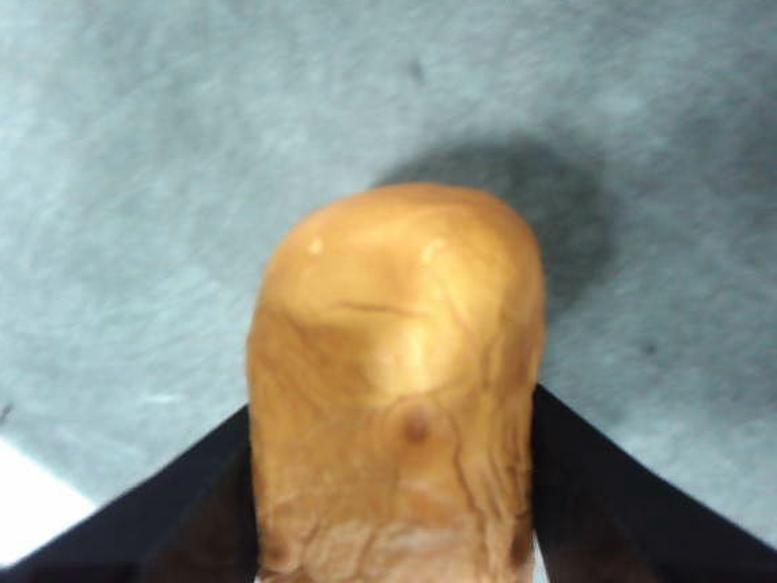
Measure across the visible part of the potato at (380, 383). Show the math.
Physical size ≈ 4.3 cm
Endpoints: (247, 383), (535, 383)
Size in the image = 535 - 247 = 288 px
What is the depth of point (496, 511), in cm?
8.4
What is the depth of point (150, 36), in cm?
13.0
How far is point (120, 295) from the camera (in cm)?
14.8
